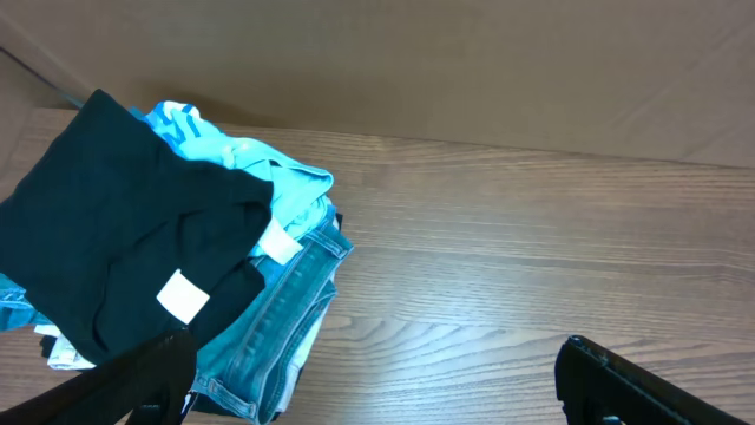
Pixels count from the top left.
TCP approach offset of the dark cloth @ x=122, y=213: 20.6 centimetres
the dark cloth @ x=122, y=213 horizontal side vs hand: left
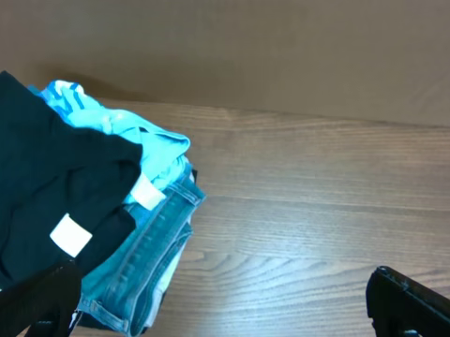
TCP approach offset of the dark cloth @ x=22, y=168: 20.6 centimetres
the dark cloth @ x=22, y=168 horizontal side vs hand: left
